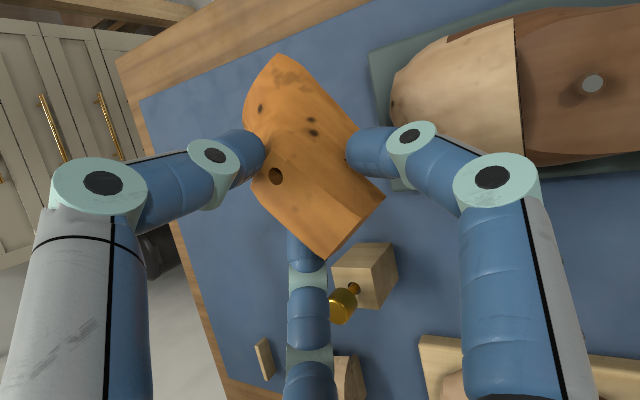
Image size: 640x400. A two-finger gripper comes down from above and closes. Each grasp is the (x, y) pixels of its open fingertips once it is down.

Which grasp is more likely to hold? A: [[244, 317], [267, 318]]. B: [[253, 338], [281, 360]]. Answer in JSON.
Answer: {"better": "B", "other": "misses"}

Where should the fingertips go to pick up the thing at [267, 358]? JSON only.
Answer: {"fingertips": [[253, 354], [286, 362]]}

